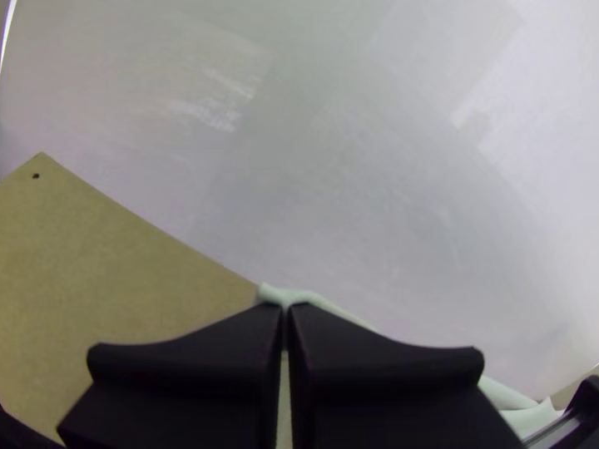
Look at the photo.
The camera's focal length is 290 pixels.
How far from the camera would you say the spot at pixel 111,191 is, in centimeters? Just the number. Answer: 34.7
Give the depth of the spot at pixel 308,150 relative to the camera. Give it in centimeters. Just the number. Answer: 28.9
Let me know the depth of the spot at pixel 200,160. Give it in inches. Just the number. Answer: 12.2
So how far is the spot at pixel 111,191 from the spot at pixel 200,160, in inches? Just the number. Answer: 6.3
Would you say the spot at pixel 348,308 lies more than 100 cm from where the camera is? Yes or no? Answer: no
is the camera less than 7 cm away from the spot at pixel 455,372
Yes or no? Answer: yes
